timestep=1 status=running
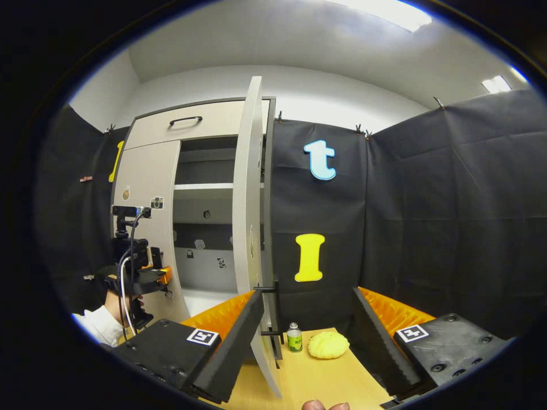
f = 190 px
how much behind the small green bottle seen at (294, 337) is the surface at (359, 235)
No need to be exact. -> Along the viewing axis, the surface at (359, 235) lies beyond the small green bottle seen at (294, 337) by 32 centimeters.
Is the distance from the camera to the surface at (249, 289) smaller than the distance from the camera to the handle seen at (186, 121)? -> yes
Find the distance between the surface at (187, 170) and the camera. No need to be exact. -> The distance between the lens and the surface at (187, 170) is 71 centimeters.
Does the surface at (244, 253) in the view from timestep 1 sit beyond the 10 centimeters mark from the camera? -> yes
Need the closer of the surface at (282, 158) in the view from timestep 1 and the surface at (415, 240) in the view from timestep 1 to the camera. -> Of the surface at (282, 158) in the view from timestep 1 and the surface at (415, 240) in the view from timestep 1, the shallower in depth is the surface at (415, 240) in the view from timestep 1.
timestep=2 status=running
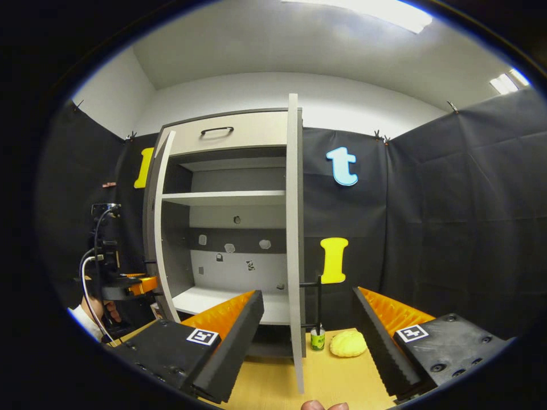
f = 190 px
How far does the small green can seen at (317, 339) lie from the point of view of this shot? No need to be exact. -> The depth at the small green can seen at (317, 339) is 56 centimeters.
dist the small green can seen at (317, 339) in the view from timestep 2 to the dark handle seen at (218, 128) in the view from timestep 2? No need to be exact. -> The segment joining the small green can seen at (317, 339) in the view from timestep 2 and the dark handle seen at (218, 128) in the view from timestep 2 has a length of 98 centimeters.
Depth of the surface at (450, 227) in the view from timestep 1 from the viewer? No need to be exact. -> The distance between the lens and the surface at (450, 227) in the view from timestep 1 is 46 centimeters.
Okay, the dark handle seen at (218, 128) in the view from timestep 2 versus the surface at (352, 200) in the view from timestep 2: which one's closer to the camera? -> Of the dark handle seen at (218, 128) in the view from timestep 2 and the surface at (352, 200) in the view from timestep 2, the one in front from the camera's view is the dark handle seen at (218, 128) in the view from timestep 2.
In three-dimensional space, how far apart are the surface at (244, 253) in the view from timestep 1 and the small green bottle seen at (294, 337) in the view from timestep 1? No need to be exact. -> The distance of the surface at (244, 253) in the view from timestep 1 from the small green bottle seen at (294, 337) in the view from timestep 1 is about 66 centimeters.
